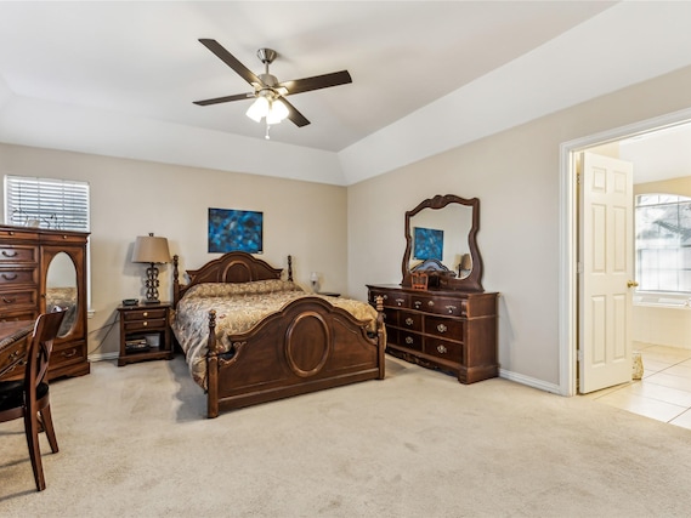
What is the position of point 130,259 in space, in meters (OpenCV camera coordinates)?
(-2.85, 0.00, 4.82)

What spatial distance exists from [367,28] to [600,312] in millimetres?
3289

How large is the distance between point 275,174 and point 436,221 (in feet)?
8.79

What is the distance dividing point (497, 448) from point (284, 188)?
4.71m

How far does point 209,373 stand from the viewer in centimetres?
292

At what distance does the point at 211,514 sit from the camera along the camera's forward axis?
180cm

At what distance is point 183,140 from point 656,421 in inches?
225

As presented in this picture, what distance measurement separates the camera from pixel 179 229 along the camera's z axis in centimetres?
513

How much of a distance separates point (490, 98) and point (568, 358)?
2.57m

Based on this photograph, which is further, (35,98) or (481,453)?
(35,98)

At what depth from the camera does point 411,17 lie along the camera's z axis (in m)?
2.67

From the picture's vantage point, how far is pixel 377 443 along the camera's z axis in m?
2.51

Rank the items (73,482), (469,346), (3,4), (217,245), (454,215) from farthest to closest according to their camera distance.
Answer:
(217,245) > (454,215) > (469,346) > (3,4) > (73,482)

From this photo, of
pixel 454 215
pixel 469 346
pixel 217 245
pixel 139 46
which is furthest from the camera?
pixel 217 245

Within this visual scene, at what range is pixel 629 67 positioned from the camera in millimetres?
2814

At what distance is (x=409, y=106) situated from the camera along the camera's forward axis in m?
4.21

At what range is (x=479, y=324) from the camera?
12.5 ft

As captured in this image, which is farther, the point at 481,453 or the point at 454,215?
the point at 454,215

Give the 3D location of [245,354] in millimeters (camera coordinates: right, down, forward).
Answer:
(-848, 815, 3113)

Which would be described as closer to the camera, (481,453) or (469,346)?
(481,453)

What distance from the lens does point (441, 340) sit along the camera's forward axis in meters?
4.00

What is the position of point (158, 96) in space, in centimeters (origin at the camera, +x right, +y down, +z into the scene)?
(-198, -172, 386)

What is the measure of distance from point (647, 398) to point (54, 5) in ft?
18.6
